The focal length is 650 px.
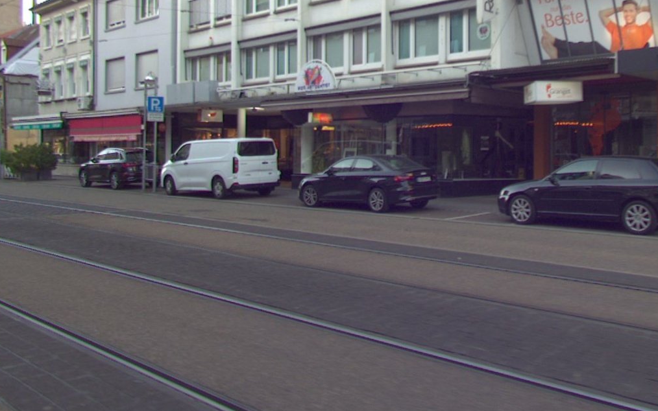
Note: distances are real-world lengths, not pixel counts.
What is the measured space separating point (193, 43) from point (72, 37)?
13.4 metres

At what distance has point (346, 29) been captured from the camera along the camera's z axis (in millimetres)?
23013

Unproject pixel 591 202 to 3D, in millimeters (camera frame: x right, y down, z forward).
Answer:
(5089, -27, 12110)

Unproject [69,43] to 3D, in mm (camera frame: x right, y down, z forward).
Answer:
(-15736, -9718, 40935)

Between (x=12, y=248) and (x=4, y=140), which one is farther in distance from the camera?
(x=4, y=140)

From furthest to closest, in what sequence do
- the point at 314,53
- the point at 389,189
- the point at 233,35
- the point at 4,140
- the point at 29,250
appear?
the point at 4,140 > the point at 233,35 > the point at 314,53 > the point at 389,189 > the point at 29,250

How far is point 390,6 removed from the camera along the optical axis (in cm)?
2146

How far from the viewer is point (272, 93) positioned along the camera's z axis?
26791 mm

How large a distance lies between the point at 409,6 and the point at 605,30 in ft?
21.8

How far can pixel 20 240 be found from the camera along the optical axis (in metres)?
11.0

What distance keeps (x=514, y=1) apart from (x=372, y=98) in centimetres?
519

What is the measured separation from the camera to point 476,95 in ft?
57.4

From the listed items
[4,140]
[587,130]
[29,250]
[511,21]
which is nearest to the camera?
[29,250]

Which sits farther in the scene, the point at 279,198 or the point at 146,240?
the point at 279,198

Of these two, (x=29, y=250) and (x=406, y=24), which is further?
(x=406, y=24)

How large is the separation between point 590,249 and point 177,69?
25.5 meters

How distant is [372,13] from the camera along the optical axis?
22.3 metres

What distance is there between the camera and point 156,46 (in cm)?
3280

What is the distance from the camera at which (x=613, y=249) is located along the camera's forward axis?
385 inches

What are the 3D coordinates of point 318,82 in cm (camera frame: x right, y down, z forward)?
(-32, -413, 2225)

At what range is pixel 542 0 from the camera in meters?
17.9

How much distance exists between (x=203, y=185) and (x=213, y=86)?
803 centimetres

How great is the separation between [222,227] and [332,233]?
206 cm
